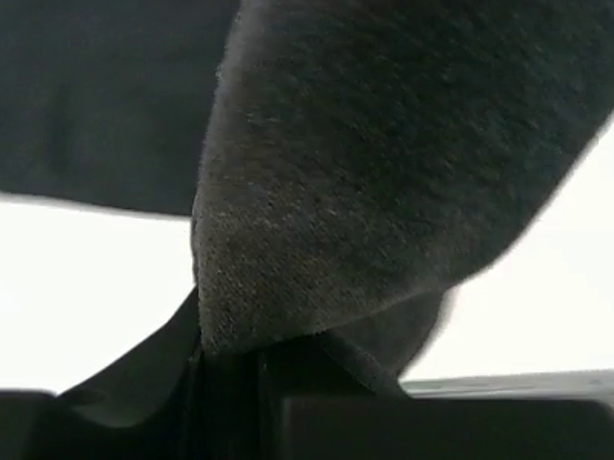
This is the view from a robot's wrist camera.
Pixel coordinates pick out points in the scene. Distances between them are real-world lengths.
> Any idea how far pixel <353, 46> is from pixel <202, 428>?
about 6.5 cm
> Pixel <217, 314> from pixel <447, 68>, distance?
about 5.6 cm
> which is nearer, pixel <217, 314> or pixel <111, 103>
pixel <217, 314>
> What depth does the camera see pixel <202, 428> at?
about 8.9 cm
